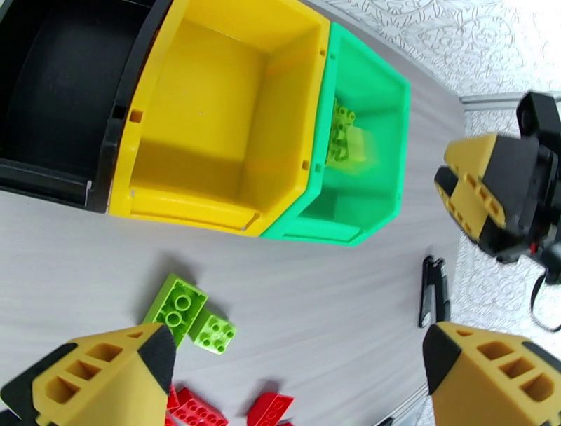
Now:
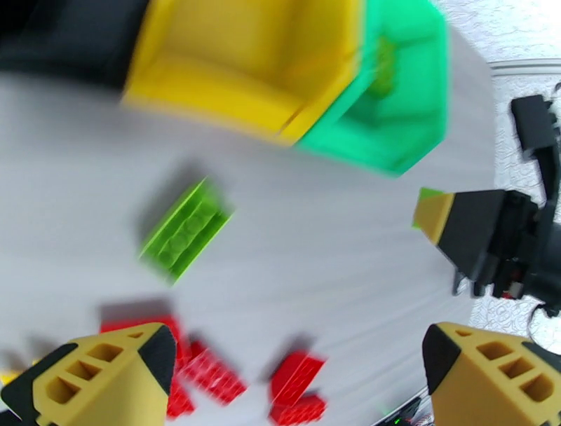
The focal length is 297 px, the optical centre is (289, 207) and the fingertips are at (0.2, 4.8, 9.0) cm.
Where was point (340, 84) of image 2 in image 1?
[294, 194]
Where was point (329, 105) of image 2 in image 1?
[286, 209]
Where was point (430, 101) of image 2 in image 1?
[385, 180]
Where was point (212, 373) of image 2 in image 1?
[199, 413]
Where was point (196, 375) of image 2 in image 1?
[186, 415]
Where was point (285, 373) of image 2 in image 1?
[260, 409]
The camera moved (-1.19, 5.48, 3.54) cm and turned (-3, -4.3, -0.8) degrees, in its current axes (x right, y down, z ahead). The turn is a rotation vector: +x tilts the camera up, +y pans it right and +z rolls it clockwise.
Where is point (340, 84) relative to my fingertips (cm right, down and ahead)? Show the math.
Match in image 1: (294, 194)
Lens distortion: too large to triangulate
Depth by eye ≈ 16.5 cm
Right of the camera ≈ 3.1 cm
Down from the camera ≈ -7.4 cm
Offset = (right, down, depth) - fingertips = (3.1, -7.4, 16.5) - (0.2, 4.8, 9.0) = (2.9, -12.2, 7.5) cm
If I closed now, would that point be between the fingertips? no
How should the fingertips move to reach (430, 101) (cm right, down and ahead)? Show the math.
Match in image 1: (385, 180)
Lens distortion: too large to triangulate
Depth by eye ≈ 23.5 cm
Right of the camera ≈ 12.9 cm
Down from the camera ≈ -9.8 cm
Offset = (right, down, depth) - fingertips = (12.9, -9.8, 23.5) - (0.2, 4.8, 9.0) = (12.7, -14.6, 14.5) cm
If I closed now, would that point be between the fingertips? no
